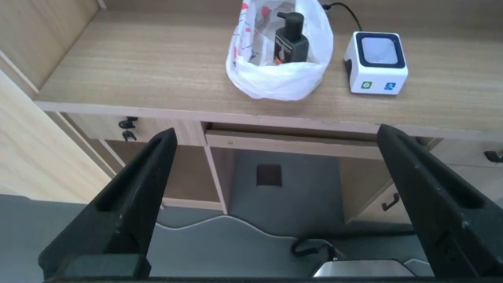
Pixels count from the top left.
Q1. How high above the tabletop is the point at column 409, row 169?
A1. 276 mm

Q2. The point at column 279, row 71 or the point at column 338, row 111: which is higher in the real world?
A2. the point at column 279, row 71

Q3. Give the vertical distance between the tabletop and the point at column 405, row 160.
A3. 276 mm

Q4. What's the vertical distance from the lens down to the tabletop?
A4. 365 mm

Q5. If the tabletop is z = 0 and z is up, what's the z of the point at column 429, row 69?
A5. 0 mm

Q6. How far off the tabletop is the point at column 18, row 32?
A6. 83 mm

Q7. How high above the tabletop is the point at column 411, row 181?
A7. 275 mm

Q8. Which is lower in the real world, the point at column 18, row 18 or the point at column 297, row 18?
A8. the point at column 18, row 18

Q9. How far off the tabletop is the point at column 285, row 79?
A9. 72 mm

